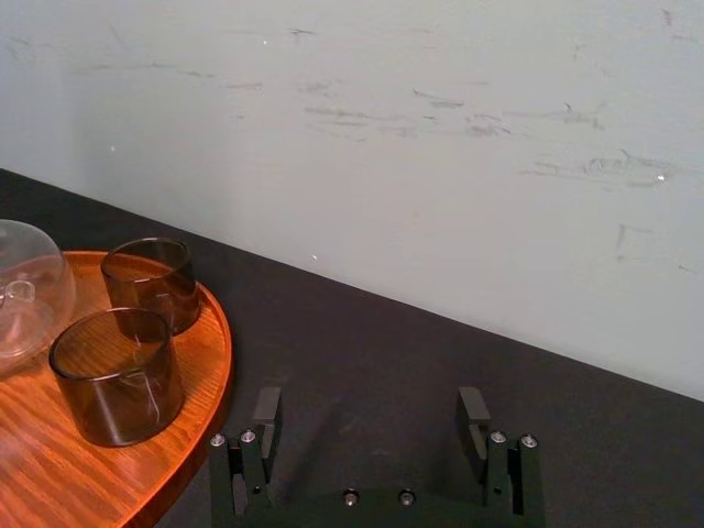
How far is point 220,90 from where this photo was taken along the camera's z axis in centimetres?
43.0

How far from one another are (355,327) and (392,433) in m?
0.118

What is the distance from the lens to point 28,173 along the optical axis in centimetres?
66.7

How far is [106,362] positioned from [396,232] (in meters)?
0.258

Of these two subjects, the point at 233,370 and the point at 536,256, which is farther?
the point at 536,256

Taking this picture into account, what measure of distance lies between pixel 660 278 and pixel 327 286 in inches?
11.26

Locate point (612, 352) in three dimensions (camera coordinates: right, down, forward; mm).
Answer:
(217, 69, 363)

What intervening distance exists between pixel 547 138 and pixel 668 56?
81mm

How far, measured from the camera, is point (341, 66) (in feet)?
1.191

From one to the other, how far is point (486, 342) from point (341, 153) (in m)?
0.215

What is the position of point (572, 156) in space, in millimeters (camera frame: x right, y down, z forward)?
(159, -83, 314)

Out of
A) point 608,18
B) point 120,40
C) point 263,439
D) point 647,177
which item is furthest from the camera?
point 120,40

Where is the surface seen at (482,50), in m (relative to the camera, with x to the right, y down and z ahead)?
(0.092, -0.160, 0.311)

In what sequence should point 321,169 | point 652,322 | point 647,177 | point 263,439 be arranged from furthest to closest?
1. point 321,169
2. point 652,322
3. point 647,177
4. point 263,439

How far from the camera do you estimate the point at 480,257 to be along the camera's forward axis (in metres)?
0.380

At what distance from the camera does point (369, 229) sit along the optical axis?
419 mm

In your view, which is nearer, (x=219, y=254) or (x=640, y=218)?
(x=640, y=218)

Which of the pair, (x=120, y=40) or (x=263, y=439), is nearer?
(x=263, y=439)

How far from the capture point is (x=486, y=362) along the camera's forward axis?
0.360 m

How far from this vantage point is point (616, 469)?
0.915ft

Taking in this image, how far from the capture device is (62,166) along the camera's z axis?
0.615 m

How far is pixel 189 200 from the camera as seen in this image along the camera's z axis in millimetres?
519

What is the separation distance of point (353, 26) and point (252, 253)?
262 millimetres
